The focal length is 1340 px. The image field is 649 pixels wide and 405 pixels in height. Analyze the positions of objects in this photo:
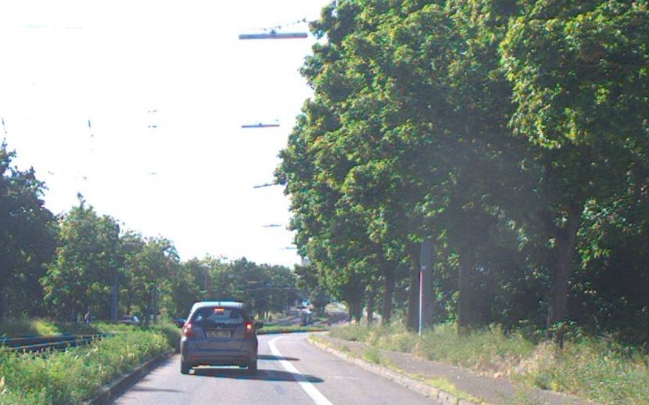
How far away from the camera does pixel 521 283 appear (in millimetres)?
52848

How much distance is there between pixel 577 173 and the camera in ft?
83.8

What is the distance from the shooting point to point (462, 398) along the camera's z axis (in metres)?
21.4

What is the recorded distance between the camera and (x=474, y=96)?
26908 mm

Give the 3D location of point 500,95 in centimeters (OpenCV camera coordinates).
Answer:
(334, -193, 2594)

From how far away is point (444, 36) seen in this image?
2999 cm

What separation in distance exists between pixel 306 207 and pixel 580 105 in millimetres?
47210

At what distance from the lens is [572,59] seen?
51.5 ft

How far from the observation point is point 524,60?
15.7 meters

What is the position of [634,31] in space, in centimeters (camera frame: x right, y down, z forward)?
(331, -174, 1471)

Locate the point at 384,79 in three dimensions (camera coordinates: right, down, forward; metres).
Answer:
(1.18, -2.31, 26.83)

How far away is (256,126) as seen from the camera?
56.4 meters

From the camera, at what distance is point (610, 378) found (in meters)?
20.5
